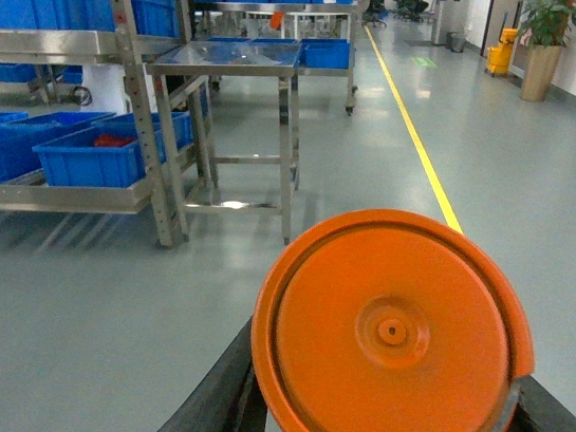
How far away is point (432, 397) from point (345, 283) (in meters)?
0.023

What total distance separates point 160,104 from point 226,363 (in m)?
1.715

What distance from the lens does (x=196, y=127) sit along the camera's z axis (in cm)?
229.3

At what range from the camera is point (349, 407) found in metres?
0.066

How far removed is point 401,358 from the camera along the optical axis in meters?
0.068

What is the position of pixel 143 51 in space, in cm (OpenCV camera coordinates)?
(-53.0, -60.7, 160.3)

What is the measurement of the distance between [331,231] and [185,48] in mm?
2079

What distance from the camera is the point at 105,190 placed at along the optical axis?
1.651 m

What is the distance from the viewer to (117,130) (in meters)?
2.057

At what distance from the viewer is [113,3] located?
1434 mm

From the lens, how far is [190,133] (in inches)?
97.44

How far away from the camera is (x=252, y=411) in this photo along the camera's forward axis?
7.1 cm

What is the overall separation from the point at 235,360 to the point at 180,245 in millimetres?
1948

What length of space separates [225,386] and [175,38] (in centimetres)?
224.3

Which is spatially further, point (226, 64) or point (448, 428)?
point (226, 64)

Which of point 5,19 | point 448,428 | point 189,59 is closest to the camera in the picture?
point 448,428

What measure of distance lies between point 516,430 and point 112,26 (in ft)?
6.083

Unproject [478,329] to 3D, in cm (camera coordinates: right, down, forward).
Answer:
(3.1, 1.8, 6.7)

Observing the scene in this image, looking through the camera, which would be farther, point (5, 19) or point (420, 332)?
point (5, 19)

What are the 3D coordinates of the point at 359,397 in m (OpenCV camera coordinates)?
(0.011, 0.029, 0.066)

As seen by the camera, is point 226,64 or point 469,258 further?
point 226,64

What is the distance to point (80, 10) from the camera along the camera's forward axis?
1.431 m

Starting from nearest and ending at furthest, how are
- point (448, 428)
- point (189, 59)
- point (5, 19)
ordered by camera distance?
point (448, 428) → point (5, 19) → point (189, 59)
